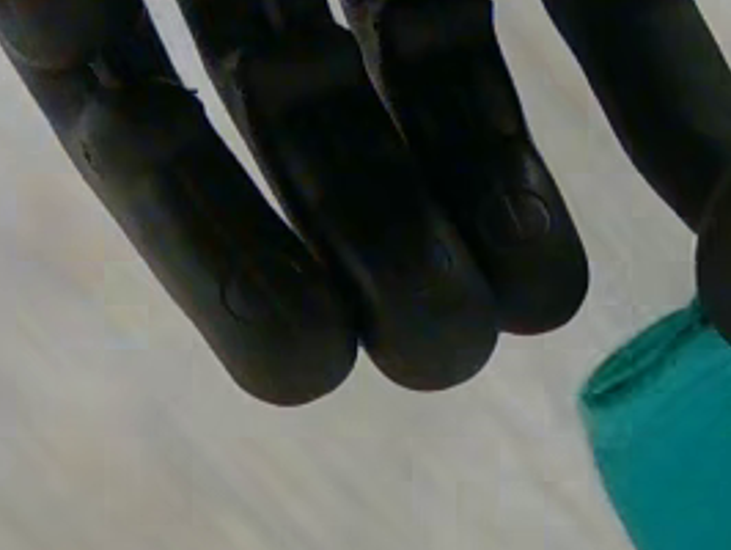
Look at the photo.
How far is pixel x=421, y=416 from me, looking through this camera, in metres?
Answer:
Approx. 0.61 metres.
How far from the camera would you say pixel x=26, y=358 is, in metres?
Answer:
Approx. 0.60 metres.
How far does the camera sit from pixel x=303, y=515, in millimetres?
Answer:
Approx. 599 millimetres.
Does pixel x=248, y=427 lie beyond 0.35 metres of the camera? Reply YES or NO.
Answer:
YES.
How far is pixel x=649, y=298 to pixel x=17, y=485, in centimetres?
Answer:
Approx. 36 centimetres.
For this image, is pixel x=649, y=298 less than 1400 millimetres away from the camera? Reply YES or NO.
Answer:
YES.
